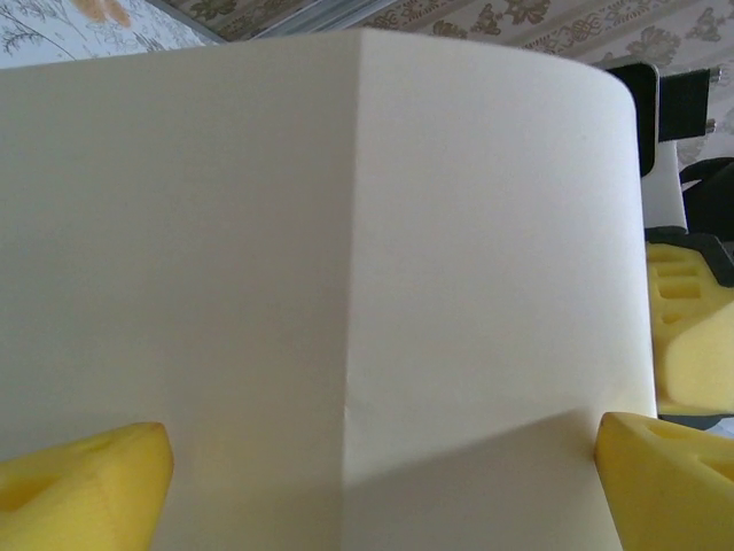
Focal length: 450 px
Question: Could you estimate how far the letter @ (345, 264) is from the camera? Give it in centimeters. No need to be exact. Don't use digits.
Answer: Nine centimetres.

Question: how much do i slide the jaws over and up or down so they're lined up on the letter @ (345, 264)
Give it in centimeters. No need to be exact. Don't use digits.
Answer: One centimetre to the left / three centimetres up.

